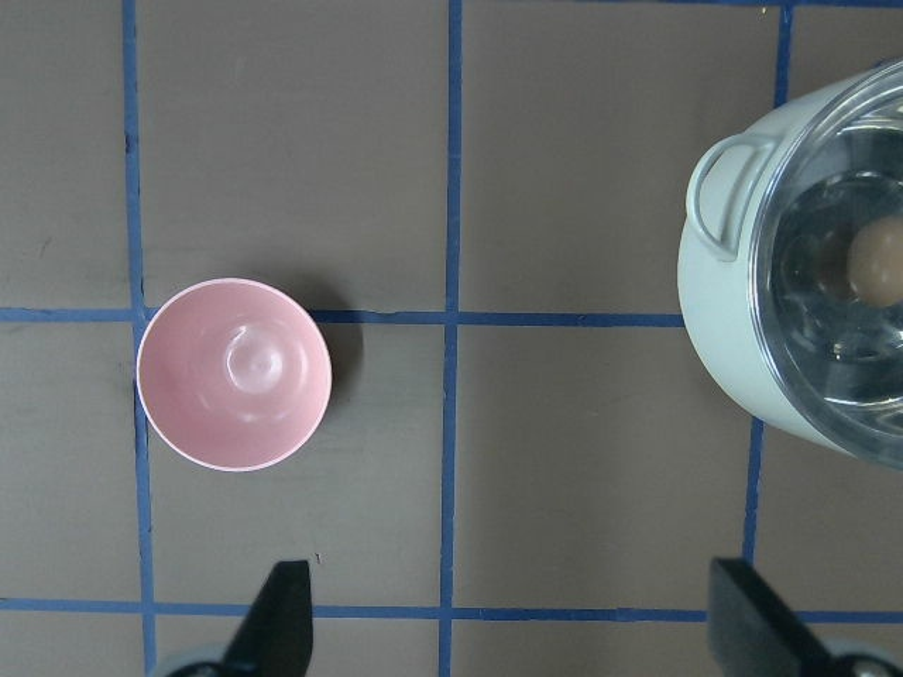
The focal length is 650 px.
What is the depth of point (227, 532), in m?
0.519
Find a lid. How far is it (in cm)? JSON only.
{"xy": [826, 261], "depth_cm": 45.7}
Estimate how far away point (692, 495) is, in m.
0.514
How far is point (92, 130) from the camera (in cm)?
48.6
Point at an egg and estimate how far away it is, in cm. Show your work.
Location: (876, 247)
Edge pixels: (874, 220), (874, 306)
Span in pixels = 306 − 220 = 86 px
Real span ≈ 5.7 cm
Distance from the camera = focal length × real span ÷ span in pixels = 650 × 5.7 ÷ 86 = 43.1 cm
